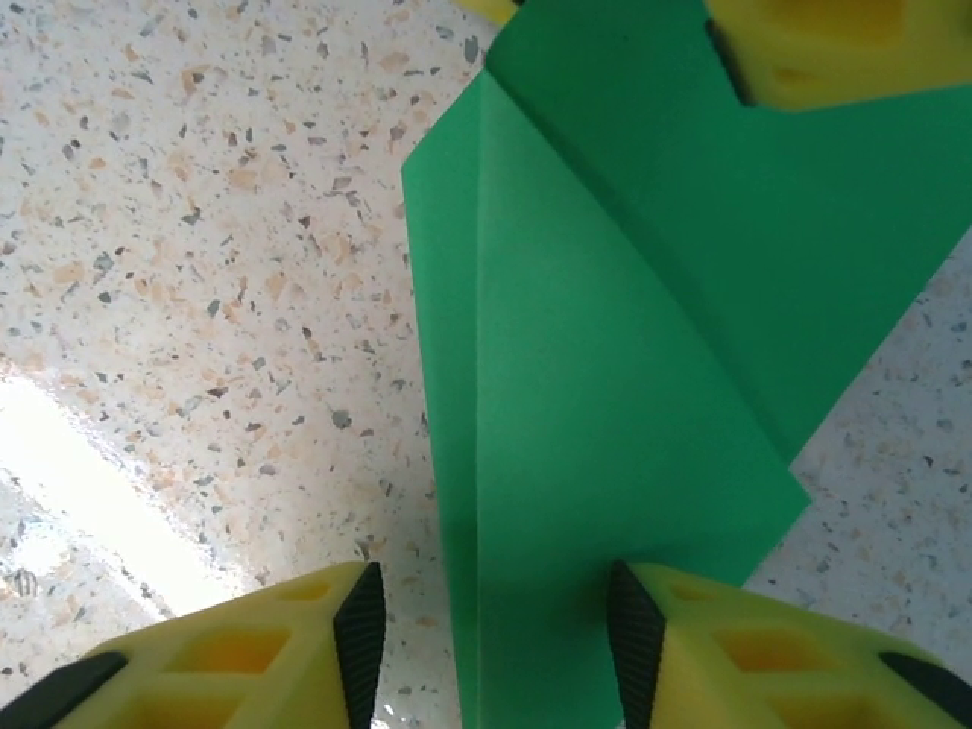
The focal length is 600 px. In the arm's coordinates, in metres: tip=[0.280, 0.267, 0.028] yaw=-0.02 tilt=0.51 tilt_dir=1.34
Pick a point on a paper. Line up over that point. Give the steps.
Paper: pixel (608, 380)
Spot straight below the gripper: (494, 583)
Gap right in the image ≈ 0.018 m
Gap up in the image ≈ 0.032 m
Image right, in the arm's axes = (cos(yaw), sin(yaw)) = (cos(-0.02), sin(-0.02)) = (1.000, -0.020)
Image up, in the arm's axes = (-sin(yaw), cos(yaw)) = (0.020, 1.000)
Move = gap right · image right + gap up · image up = 0.018 · (1.000, -0.020) + 0.032 · (0.020, 1.000) = (0.019, 0.032) m
Target = tip + move = (0.280, 0.267) + (0.019, 0.032) = (0.299, 0.299) m
Distance to move = √(0.019² + 0.032²) = 0.037 m
Lined up before the move (within 0.02 m)? 0.037 ≥ 0.02, so no
